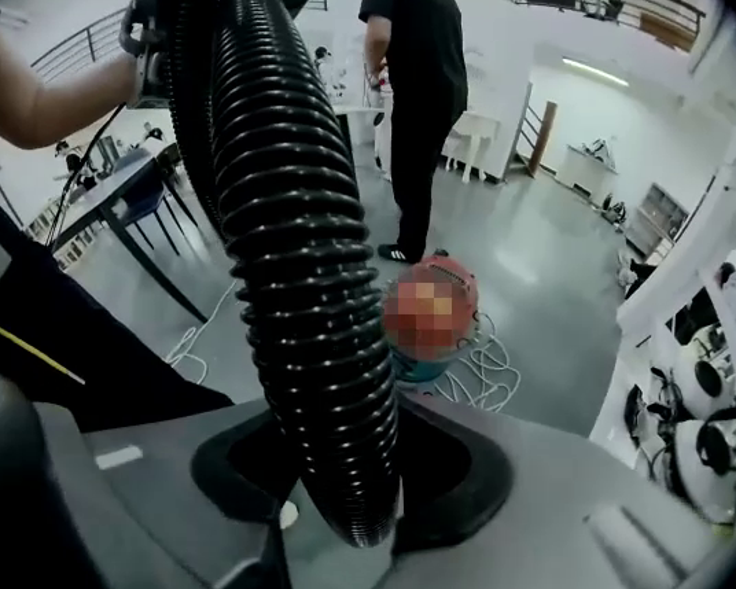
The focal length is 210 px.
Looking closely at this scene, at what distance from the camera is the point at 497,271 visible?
1265 mm

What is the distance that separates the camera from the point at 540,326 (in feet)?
3.275

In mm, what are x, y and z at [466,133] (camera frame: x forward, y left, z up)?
(1850, -1116, 1757)

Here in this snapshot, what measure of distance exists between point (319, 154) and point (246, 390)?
930mm

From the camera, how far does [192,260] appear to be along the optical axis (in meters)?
1.194

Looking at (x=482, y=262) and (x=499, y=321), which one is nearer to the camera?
(x=499, y=321)

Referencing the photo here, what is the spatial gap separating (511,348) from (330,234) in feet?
3.751

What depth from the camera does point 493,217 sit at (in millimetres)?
1720

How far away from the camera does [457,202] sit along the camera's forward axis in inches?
73.09

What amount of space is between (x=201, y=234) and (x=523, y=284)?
2.467m

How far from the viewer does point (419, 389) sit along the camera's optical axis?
28.21 inches

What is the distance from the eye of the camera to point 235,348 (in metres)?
0.838

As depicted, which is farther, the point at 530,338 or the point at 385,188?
the point at 385,188

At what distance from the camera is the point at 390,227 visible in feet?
4.976

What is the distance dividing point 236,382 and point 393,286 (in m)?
0.753

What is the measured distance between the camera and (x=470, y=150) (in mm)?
1948

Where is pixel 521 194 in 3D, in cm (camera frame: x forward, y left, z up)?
(221.7, -199.5, 127.0)

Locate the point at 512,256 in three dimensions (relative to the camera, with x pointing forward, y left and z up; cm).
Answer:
(137.9, -108.1, 27.9)

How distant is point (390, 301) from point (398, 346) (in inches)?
5.03

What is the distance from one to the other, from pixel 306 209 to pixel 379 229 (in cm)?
148.2

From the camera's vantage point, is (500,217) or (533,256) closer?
(533,256)

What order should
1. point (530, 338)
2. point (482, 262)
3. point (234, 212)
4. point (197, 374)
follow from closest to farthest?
point (234, 212) < point (197, 374) < point (530, 338) < point (482, 262)

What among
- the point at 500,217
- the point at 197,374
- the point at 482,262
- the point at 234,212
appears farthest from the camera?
the point at 500,217
